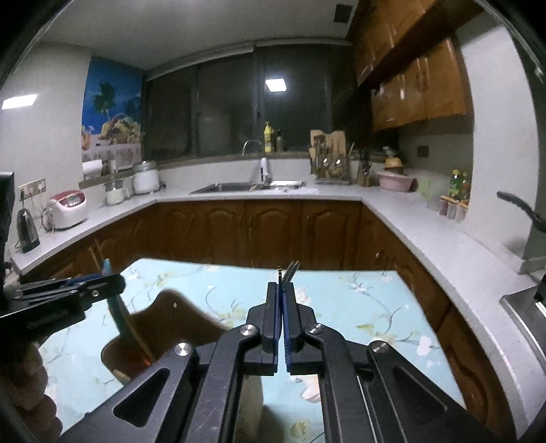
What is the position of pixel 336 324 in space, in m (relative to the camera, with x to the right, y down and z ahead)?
(0.106, 0.165, 0.345)

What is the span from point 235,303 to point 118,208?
51.47 inches

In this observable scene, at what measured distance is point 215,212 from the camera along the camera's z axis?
133.5cm

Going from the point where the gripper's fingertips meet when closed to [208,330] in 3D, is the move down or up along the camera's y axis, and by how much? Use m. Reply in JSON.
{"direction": "down", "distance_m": 0.048}

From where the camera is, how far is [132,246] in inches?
44.79

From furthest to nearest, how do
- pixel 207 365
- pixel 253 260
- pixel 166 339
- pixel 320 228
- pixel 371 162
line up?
pixel 371 162 > pixel 253 260 > pixel 320 228 > pixel 166 339 > pixel 207 365

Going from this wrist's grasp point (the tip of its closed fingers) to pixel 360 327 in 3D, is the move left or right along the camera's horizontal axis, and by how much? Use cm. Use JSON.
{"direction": "right", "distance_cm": 14.8}

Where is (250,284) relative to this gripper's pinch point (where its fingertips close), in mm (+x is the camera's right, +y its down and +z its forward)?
(-63, 81, 344)

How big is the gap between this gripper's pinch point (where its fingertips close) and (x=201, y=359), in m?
0.071

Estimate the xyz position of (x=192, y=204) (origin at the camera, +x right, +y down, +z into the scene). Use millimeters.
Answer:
(-574, -193, 1337)

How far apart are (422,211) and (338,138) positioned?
88.3 centimetres

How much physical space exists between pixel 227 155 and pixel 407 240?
1.624 meters

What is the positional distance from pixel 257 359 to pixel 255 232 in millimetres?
1292

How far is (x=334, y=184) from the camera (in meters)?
1.542

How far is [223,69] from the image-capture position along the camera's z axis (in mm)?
1584

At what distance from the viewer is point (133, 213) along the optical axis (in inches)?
45.10

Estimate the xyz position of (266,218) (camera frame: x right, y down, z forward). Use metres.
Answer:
(-0.071, -0.093, 1.310)

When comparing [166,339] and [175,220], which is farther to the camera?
[175,220]

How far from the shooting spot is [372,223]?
3.235ft

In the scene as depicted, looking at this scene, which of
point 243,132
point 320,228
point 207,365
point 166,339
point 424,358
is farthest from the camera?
point 243,132

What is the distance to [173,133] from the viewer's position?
1.859m

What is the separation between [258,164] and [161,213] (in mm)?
894

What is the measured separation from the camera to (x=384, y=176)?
1398mm

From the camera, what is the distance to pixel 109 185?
1.225 m

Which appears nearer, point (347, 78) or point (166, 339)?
point (166, 339)

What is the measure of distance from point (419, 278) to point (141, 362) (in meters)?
0.656
